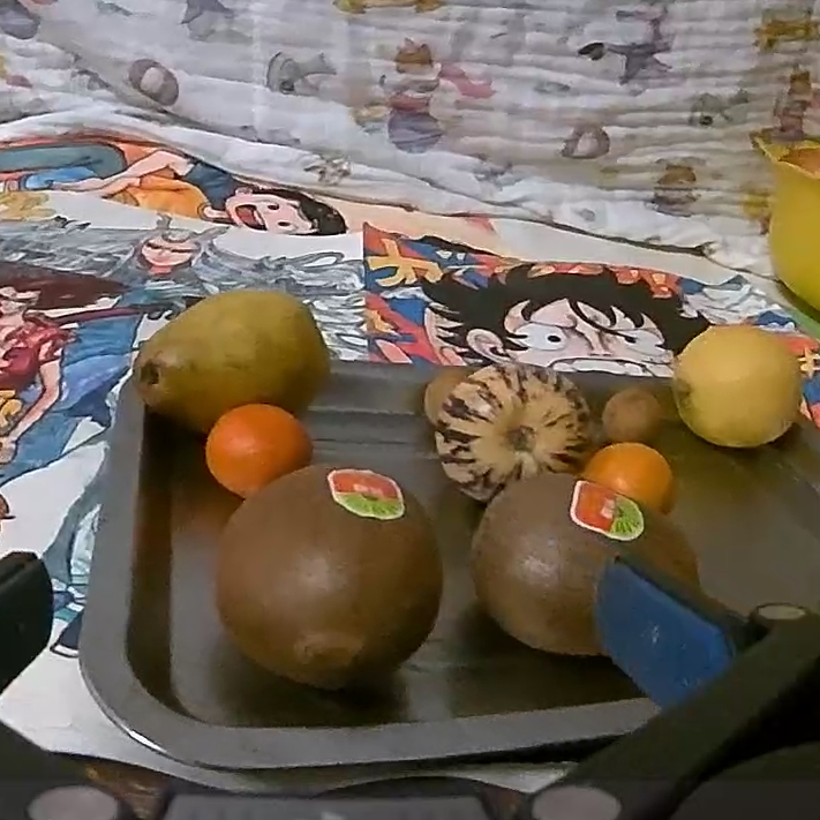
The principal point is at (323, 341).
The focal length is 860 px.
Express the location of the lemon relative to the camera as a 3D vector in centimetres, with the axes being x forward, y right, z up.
(33.2, 17.5, -1.3)
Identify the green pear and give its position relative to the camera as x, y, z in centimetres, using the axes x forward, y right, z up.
(28.7, -3.2, -0.1)
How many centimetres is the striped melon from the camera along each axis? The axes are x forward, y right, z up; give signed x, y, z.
(27.6, 6.0, -2.5)
